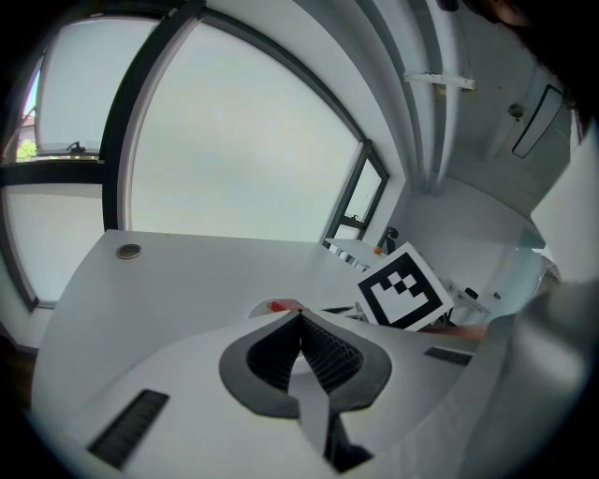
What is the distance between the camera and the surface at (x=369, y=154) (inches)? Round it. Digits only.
50

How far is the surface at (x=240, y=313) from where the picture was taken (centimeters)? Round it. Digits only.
23

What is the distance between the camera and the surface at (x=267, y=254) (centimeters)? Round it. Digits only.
48

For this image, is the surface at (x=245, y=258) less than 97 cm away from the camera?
yes

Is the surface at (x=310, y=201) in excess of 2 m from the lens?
no

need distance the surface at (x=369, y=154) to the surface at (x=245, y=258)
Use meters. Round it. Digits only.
1.57

